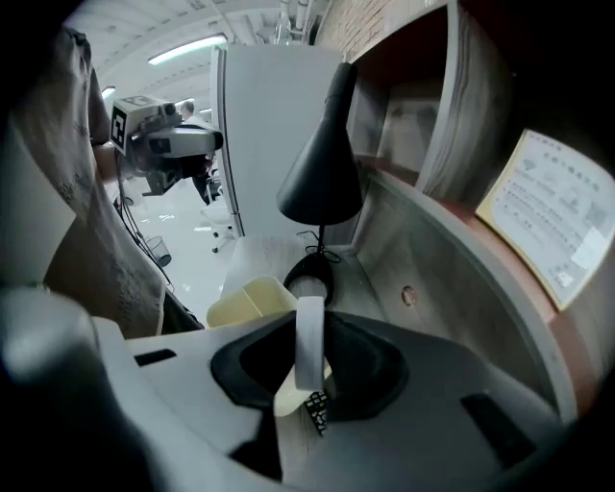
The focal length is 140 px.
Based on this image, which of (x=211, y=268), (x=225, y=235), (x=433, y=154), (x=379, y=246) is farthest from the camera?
(x=225, y=235)

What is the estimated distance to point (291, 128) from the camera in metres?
0.543

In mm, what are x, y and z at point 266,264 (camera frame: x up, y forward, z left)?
(-74, 460, 153)

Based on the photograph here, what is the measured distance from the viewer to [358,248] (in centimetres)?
52.7

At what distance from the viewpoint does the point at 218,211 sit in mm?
1164

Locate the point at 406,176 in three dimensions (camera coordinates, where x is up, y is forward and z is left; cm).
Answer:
(8.4, 15.6, -11.9)

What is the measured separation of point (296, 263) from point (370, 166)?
0.364 metres

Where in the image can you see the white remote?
(310,351)

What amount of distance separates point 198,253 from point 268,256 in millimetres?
1310

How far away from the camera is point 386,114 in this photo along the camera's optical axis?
288 millimetres

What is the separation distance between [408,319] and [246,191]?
33.26 inches

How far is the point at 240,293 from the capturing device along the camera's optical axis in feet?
0.819

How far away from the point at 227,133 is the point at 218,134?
0.586m

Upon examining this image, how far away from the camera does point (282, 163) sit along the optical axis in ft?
2.113

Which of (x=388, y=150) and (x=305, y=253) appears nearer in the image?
(x=388, y=150)

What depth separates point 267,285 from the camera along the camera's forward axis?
0.287 meters

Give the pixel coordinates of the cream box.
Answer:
[252,299]

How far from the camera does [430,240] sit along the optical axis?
0.237 meters

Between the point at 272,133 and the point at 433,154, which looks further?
the point at 272,133
